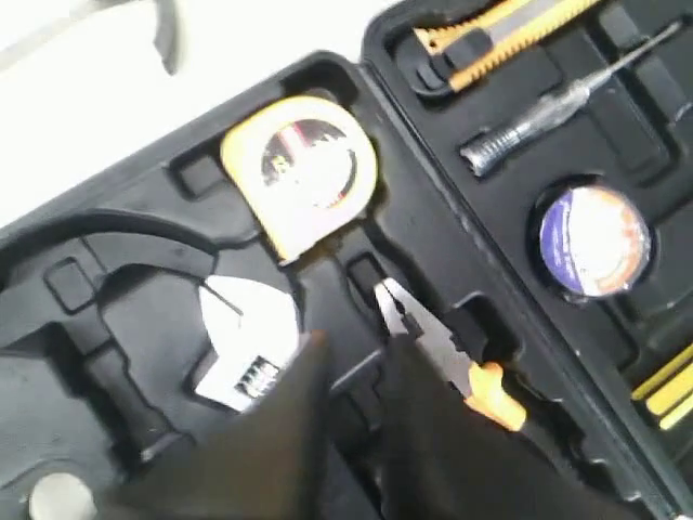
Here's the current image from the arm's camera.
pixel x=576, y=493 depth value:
0.060 m
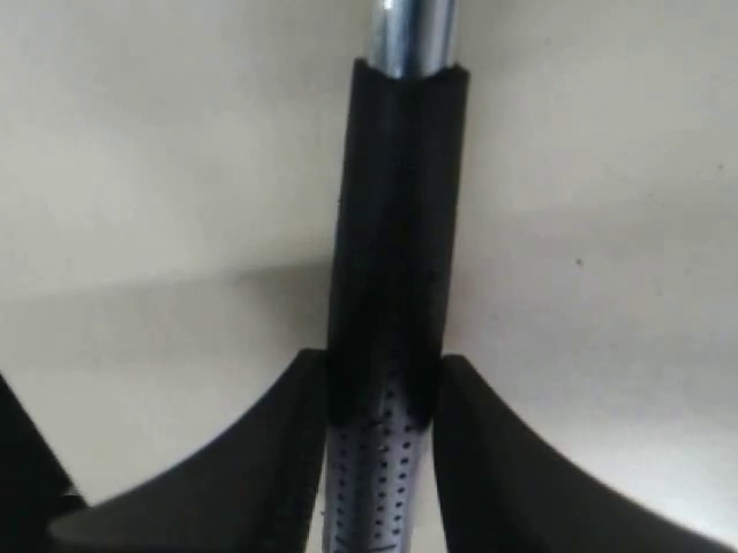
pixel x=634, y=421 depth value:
0.137 m
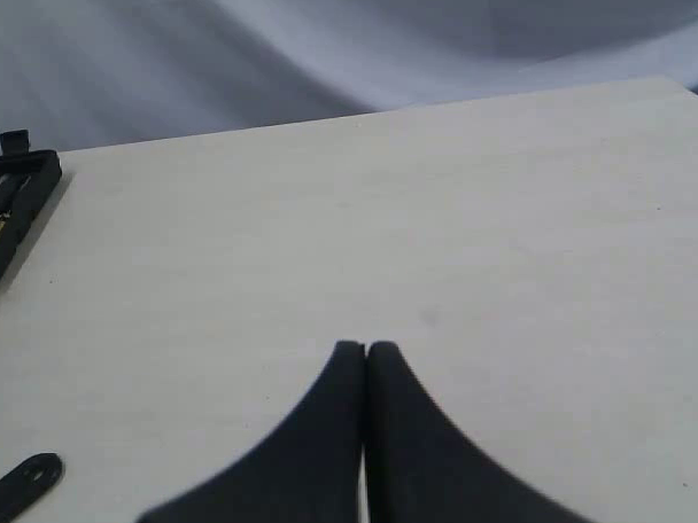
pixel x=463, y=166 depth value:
0.523 m
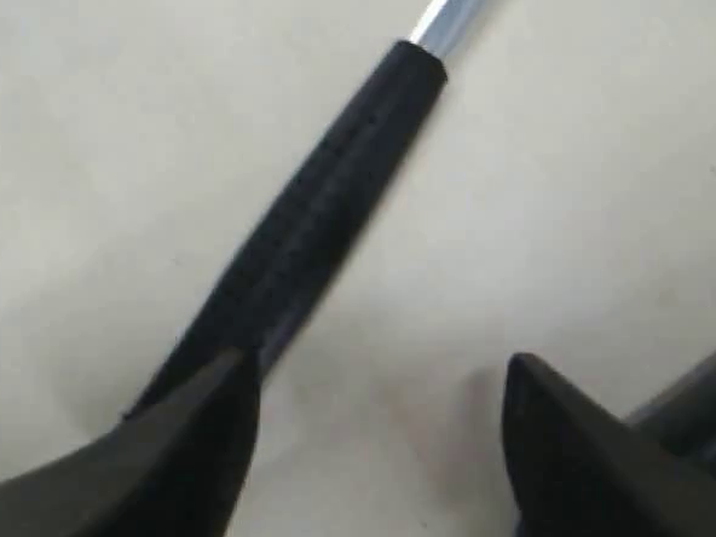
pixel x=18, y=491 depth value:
0.066 m
